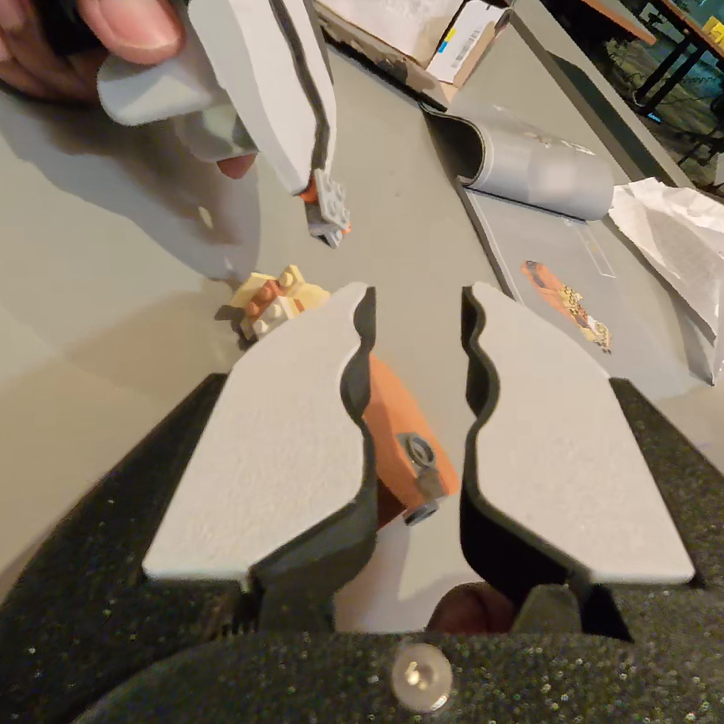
The depth of pixel (328,275) is 23 cm.
The depth of pixel (44,72) is 19 cm.
The depth of pixel (466,263) is 28 cm.
The depth of pixel (664,63) is 405 cm.
